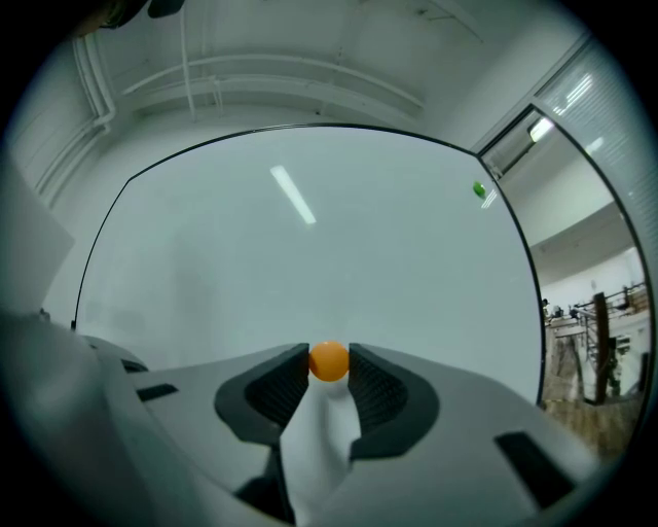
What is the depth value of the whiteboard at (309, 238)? roughly 167 mm
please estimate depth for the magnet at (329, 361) roughly 104 mm
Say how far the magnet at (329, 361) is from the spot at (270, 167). roughly 268 mm
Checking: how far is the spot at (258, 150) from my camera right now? roughly 233 mm
